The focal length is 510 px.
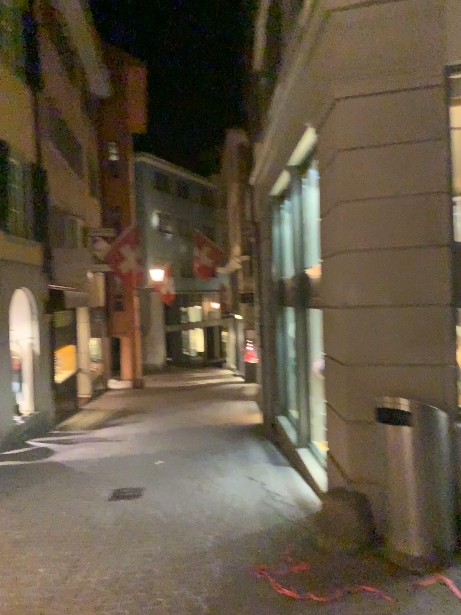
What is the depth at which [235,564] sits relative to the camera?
12.7 feet

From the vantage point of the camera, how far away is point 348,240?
4.23 m

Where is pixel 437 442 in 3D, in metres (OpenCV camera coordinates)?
(1.48, 1.01, 3.65)

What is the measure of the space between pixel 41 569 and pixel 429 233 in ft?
13.2

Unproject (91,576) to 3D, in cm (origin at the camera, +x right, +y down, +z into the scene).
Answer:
(-104, 207, 383)

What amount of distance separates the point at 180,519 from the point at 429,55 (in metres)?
4.60

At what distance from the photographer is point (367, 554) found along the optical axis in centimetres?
383

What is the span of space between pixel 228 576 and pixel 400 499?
1.35 metres

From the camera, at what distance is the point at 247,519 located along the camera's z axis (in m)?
4.81

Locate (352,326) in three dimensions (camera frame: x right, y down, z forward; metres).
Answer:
(1.03, 0.22, 4.27)

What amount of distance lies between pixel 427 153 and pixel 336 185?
0.73 metres

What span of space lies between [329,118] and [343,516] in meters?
3.23

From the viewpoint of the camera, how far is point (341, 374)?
439 centimetres

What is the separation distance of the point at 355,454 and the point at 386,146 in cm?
253

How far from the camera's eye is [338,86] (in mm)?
4215

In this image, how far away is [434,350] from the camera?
4031 mm

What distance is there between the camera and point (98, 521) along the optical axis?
196 inches

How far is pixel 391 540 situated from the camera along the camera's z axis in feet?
12.1
